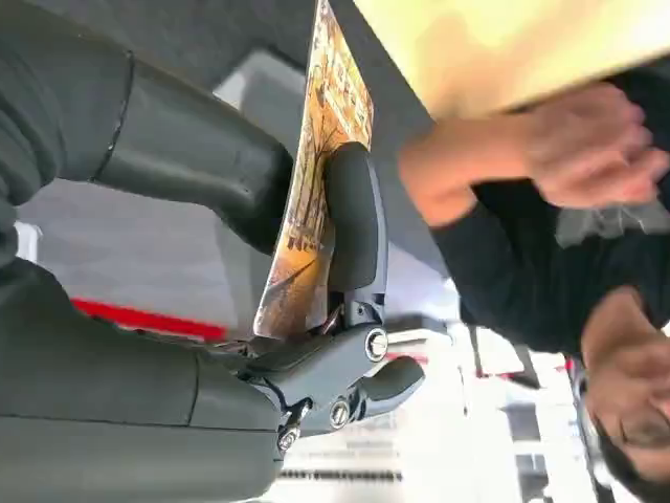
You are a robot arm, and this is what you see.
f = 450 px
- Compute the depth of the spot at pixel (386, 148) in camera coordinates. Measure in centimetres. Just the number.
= 197.2
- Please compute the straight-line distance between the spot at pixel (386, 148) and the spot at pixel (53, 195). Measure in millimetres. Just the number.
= 1631
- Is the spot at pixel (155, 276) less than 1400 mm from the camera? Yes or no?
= no
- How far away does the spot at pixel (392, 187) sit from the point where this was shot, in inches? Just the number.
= 90.8
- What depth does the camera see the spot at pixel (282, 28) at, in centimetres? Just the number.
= 135.4
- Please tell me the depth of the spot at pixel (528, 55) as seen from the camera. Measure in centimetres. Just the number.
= 52.1
